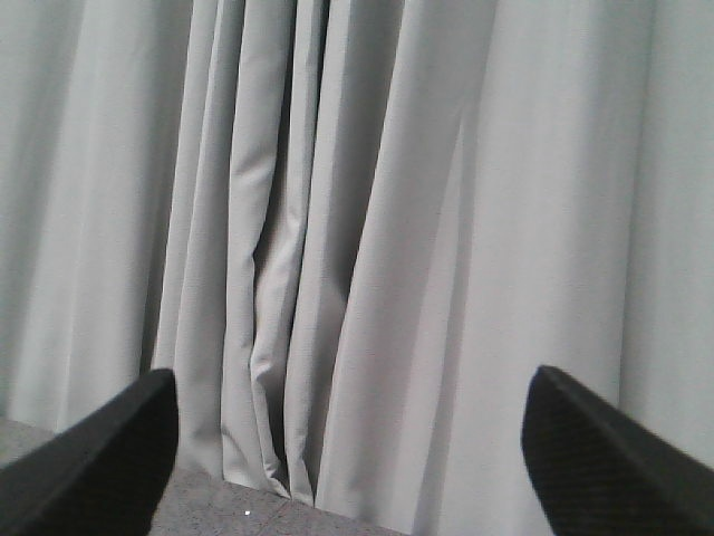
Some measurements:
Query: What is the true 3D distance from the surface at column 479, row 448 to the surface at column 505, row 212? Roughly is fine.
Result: 241 mm
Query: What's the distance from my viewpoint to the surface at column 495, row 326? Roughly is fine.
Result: 559 mm
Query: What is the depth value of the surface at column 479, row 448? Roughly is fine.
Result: 560 mm
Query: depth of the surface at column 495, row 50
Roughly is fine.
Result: 568 mm
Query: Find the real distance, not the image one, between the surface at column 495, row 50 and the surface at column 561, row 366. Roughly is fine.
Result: 323 mm
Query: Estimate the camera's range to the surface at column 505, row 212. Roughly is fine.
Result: 557 mm
